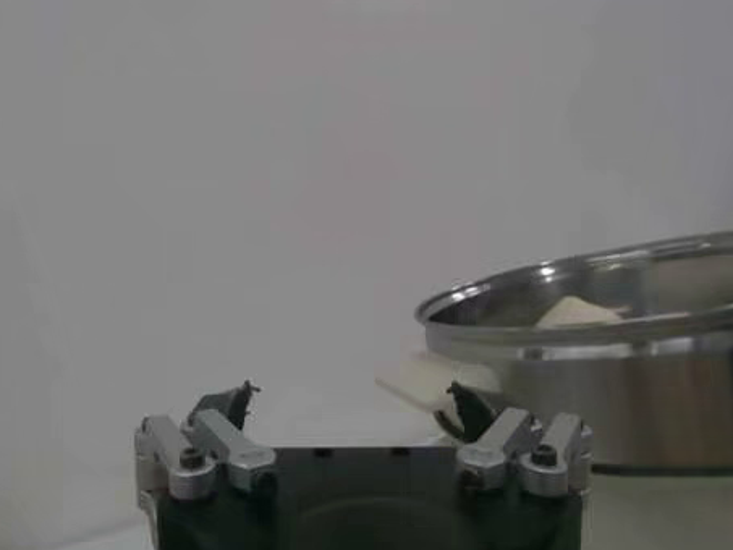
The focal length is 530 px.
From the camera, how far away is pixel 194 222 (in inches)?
24.92

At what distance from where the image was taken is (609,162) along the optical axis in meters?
0.771

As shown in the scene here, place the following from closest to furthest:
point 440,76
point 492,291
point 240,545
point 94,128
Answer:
point 240,545, point 492,291, point 94,128, point 440,76

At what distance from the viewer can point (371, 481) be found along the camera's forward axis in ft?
0.515

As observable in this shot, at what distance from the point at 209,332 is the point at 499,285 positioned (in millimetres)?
359

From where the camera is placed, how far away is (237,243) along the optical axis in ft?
2.126

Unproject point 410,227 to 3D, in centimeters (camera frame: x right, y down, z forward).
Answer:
(5.5, -6.2, 70.4)

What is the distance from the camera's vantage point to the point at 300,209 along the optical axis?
0.666 m

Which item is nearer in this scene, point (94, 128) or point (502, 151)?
point (94, 128)

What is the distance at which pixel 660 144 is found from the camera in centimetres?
79.0

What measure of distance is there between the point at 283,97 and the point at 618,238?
0.505 metres

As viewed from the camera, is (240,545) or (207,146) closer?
(240,545)

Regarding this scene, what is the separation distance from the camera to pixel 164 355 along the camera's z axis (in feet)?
2.076

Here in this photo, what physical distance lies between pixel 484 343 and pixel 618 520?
0.103 metres

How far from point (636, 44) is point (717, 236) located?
1.484 feet

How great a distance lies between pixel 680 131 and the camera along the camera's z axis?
79.7 cm

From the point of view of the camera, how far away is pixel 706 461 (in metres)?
0.244

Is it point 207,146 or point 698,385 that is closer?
point 698,385

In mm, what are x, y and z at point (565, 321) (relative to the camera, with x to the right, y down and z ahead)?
(148, 34, 411)

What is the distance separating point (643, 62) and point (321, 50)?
462mm

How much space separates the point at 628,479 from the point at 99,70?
0.642 metres

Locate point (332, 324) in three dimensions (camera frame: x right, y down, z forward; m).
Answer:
(-0.045, 0.063, 0.685)

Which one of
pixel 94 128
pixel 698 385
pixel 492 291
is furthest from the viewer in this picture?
pixel 94 128
